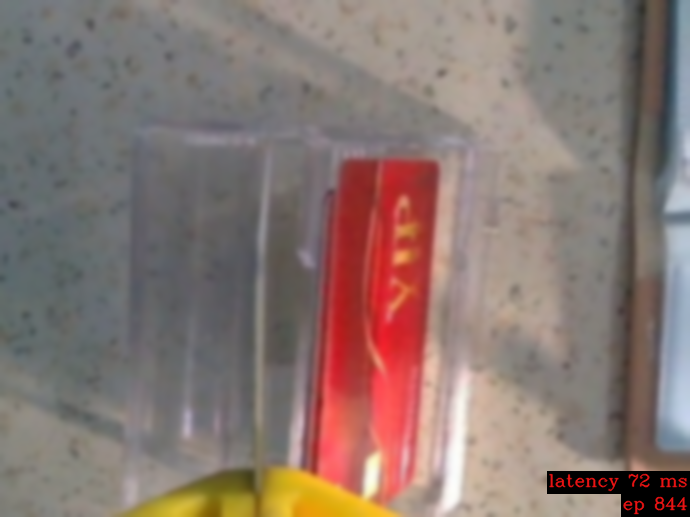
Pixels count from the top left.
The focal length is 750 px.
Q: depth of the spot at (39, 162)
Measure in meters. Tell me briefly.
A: Approximately 0.19 m.
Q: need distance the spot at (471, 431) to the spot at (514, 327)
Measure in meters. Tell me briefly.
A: Close to 0.03 m.
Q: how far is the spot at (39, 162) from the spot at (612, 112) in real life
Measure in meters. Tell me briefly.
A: roughly 0.15 m
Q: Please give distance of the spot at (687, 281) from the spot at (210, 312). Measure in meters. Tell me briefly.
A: About 0.12 m.
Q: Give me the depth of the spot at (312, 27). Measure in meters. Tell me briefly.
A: Depth: 0.19 m.
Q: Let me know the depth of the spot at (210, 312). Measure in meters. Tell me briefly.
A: Close to 0.20 m.
